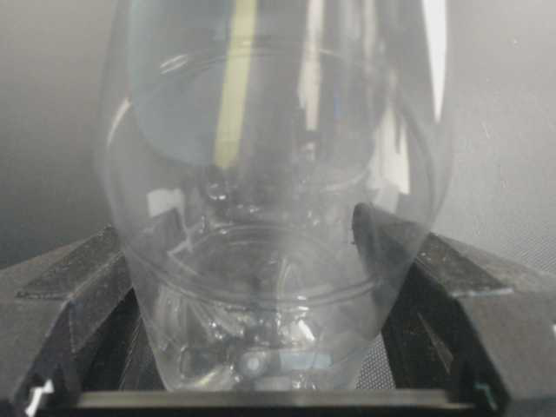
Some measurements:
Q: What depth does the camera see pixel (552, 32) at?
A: 30 centimeters
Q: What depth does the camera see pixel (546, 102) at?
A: 28 centimeters
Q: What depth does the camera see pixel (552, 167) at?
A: 26 centimeters
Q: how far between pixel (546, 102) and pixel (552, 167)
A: 4 centimeters
